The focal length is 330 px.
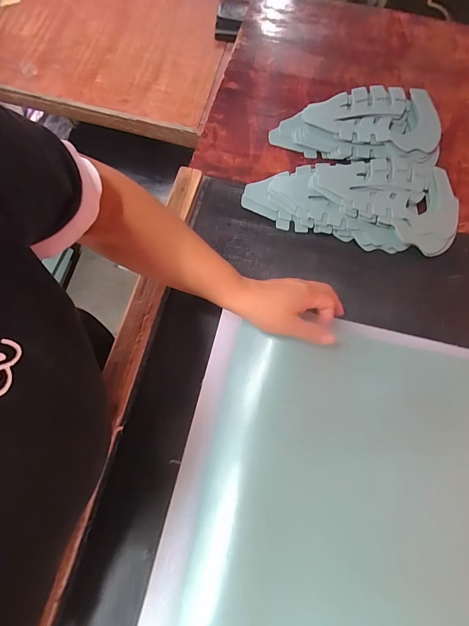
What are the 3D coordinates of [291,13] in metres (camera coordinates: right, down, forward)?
(0.101, -0.531, 0.589)

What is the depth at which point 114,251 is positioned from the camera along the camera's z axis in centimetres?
33.2

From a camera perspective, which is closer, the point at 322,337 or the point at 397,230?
the point at 322,337

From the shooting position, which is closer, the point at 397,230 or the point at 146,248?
the point at 146,248

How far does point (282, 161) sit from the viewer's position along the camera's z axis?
1.636 feet

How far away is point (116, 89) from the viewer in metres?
0.79

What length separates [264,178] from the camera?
48.1cm

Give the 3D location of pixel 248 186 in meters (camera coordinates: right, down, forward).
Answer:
(0.021, -0.182, 0.478)

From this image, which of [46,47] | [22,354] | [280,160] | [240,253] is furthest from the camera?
[46,47]

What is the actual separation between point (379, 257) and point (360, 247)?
0.03 metres

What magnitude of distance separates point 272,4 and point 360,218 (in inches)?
18.08

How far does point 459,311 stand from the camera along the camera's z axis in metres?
0.42

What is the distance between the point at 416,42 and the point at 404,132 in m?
0.20

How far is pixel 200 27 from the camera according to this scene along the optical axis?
84.1 cm

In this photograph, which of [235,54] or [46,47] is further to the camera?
[46,47]

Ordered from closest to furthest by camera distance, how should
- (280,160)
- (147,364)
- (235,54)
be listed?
1. (147,364)
2. (280,160)
3. (235,54)

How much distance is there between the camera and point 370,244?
0.44m

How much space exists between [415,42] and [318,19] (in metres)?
0.17

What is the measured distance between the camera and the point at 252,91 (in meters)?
0.53

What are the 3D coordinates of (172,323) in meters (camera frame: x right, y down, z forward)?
(-0.078, 0.013, 0.415)

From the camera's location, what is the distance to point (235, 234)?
1.493 ft

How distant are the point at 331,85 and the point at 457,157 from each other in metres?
0.22

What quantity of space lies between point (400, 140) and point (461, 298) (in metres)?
0.24
